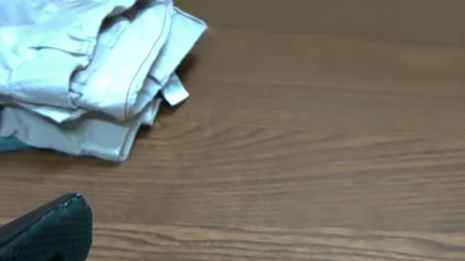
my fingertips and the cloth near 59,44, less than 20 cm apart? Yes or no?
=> no
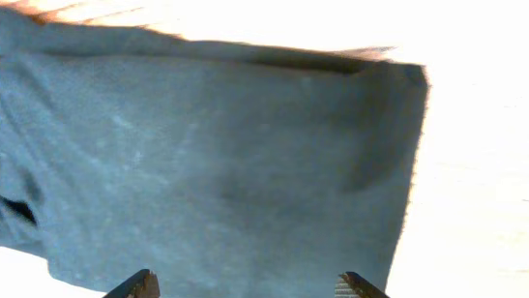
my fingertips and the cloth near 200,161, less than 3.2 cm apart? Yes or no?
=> no
